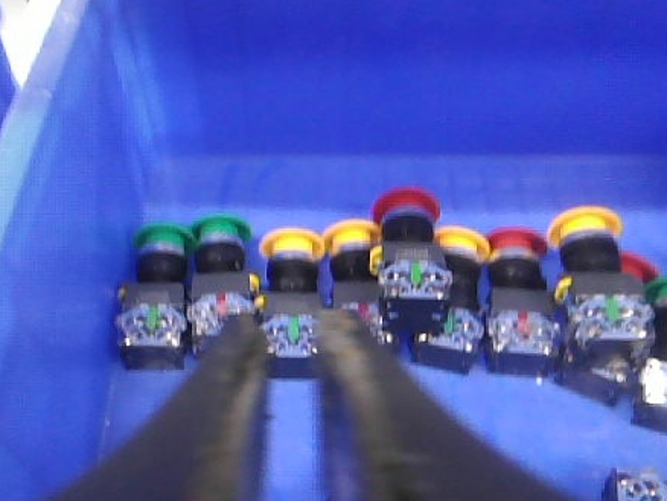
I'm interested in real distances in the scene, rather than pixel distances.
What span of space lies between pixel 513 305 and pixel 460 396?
5.6 centimetres

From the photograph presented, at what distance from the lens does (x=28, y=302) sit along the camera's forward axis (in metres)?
0.286

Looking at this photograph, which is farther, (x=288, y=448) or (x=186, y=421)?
(x=288, y=448)

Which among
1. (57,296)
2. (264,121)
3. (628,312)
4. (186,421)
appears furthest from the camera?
(264,121)

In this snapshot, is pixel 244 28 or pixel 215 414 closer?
pixel 215 414

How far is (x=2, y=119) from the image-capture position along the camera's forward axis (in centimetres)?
37.1

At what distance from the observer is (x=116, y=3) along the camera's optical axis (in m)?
0.381

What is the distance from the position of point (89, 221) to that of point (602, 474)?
279 mm

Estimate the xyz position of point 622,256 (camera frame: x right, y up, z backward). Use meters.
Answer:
(0.154, -0.003, -0.417)

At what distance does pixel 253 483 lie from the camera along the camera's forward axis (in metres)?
0.109

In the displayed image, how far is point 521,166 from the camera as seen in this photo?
0.498 m

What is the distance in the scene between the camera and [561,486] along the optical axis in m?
0.385

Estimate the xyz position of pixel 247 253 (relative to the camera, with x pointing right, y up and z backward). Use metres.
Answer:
(-0.052, -0.002, -0.450)

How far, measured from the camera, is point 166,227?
418mm

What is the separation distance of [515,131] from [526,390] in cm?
16.4

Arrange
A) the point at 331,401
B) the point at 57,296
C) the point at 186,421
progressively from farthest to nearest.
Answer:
1. the point at 57,296
2. the point at 331,401
3. the point at 186,421

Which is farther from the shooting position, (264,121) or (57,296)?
(264,121)

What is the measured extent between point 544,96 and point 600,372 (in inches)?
6.56

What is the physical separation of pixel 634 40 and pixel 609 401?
0.196 metres

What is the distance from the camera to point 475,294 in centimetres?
41.5

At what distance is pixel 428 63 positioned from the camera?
43.1 cm

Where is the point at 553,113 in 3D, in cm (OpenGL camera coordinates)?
(13.5, 8.5, -46.8)
